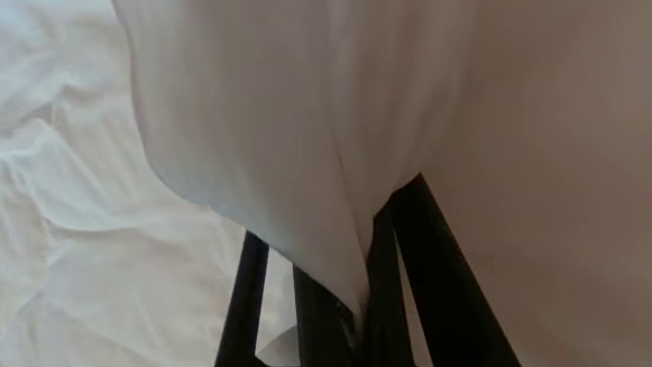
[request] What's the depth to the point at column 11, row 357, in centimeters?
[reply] 67.1 cm
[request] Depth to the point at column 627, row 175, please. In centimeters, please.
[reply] 42.3 cm
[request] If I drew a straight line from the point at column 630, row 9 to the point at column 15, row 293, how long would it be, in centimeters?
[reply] 55.7 cm
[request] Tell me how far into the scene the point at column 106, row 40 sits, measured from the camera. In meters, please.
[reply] 0.558 m
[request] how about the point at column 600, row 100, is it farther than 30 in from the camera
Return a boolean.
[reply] False
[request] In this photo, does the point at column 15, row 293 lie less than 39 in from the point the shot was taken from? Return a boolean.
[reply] True
